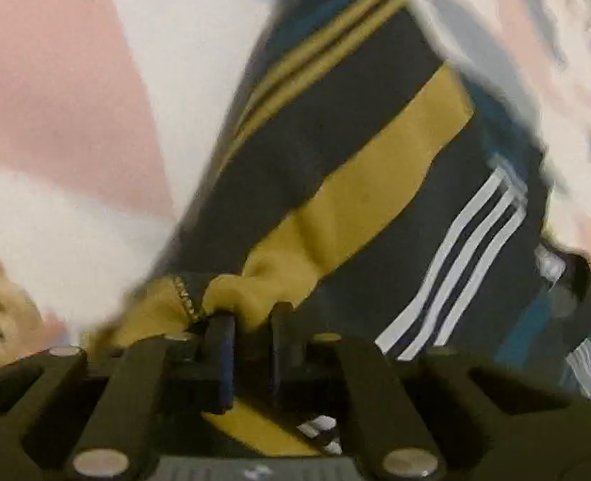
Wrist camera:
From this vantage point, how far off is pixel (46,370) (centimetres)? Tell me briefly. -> From the viewpoint of this photo, pixel (46,370) is 8.3cm away.
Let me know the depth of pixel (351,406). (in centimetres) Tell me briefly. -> Along the camera's viewing axis, pixel (351,406) is 7.9cm out.
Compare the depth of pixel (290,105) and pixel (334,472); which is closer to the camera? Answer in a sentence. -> In this photo, of pixel (290,105) and pixel (334,472), the one closer to the camera is pixel (334,472).
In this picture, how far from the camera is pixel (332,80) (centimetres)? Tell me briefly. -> The range from the camera to pixel (332,80) is 19.4cm.
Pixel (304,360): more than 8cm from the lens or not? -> yes
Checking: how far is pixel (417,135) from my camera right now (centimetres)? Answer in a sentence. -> Judging by eye, pixel (417,135) is 20.8cm from the camera.
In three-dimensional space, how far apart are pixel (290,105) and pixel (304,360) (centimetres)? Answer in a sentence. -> The vector from pixel (290,105) to pixel (304,360) has a length of 10.8cm.
